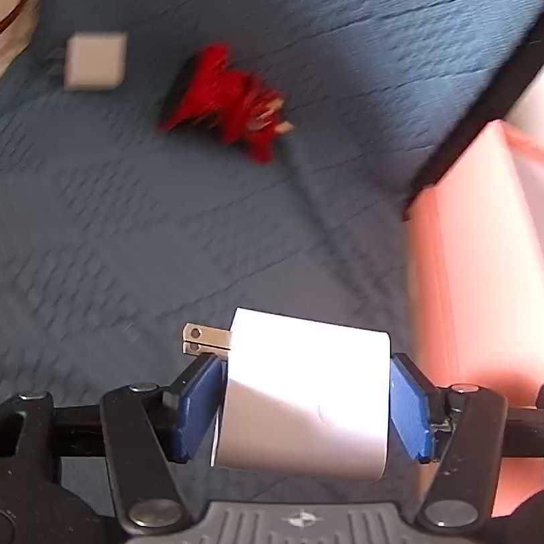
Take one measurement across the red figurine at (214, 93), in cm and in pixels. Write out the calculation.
Physical size ≈ 8.4 cm
Opposite edges: (176, 81), (283, 117)
Size in the image = √((283 - 176)² + (117 - 81)²) = 113 px
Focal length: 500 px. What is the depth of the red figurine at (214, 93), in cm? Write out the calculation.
Depth = focal length × physical size / size in the image = 500 × 8.4 / 113 = 37.2 cm
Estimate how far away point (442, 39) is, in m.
0.329
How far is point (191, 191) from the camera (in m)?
0.337
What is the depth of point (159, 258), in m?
0.296
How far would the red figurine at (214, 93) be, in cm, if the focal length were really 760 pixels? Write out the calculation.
Depth = focal length × physical size / size in the image = 760 × 8.4 / 113 = 56.5 cm
